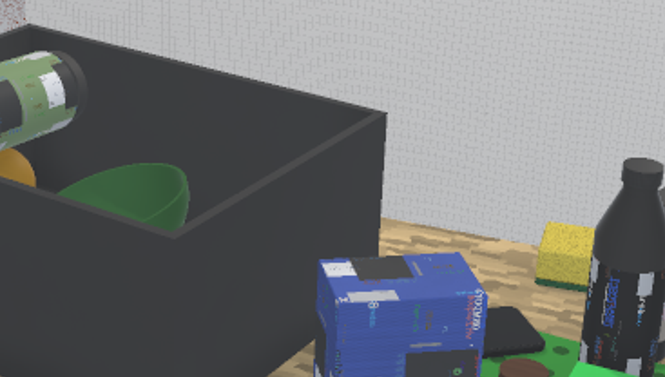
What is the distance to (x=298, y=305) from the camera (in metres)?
1.18

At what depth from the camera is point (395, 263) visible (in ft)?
3.30

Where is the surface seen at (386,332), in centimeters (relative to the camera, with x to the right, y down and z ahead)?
(3.5, 9.5, 96.7)

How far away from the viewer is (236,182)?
1.33 meters

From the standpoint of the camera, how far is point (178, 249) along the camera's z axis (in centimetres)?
99.9

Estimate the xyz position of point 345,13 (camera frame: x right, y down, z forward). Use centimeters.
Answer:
(1.4, -19.4, 161.7)

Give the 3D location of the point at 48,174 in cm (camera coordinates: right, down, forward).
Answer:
(-28.7, -1.4, 145.5)

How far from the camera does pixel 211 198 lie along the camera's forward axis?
1.35 meters

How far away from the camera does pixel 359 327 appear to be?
0.96 m

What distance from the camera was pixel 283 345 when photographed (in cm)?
117.1

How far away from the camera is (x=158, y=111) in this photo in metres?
1.35

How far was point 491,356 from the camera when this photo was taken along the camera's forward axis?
1201 mm
